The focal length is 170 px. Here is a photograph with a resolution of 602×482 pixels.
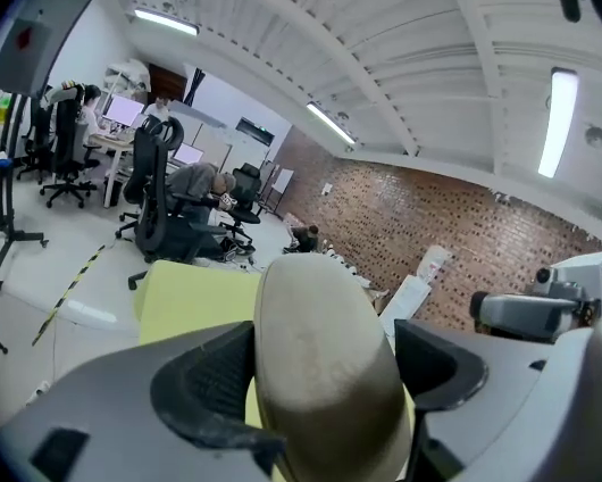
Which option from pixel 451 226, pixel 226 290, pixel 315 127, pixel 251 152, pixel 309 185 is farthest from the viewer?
pixel 309 185

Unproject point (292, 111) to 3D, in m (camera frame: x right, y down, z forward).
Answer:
(-0.248, -2.751, 3.171)

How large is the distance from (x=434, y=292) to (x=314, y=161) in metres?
4.86

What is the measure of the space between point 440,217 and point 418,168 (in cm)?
99.9

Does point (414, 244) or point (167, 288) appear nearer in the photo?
point (167, 288)

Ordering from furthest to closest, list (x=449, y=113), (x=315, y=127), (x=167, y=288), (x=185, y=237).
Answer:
(x=315, y=127) → (x=449, y=113) → (x=185, y=237) → (x=167, y=288)

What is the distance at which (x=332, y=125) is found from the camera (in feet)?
8.84

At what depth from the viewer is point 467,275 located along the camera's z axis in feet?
5.02

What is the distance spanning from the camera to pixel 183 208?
1.34m

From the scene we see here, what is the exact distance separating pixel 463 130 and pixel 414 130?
2.795 ft

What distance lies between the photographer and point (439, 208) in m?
2.01

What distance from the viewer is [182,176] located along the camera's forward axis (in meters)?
1.32

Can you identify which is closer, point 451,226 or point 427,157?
point 451,226

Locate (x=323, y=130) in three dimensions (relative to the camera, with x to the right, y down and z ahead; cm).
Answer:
(46.8, -262.7, 361.1)

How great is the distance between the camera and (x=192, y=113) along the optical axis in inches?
124.95

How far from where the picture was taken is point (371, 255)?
2767 millimetres

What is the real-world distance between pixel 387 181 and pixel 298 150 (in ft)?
14.87

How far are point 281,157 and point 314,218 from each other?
4329 millimetres

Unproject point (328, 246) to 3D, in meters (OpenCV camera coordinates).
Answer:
(0.600, 0.111, 3.669)

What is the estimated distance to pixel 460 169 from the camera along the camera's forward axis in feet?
5.89

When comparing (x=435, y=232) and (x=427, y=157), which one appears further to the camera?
(x=427, y=157)

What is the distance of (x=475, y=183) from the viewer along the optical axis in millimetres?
1602

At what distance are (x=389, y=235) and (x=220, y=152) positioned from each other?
4226 mm
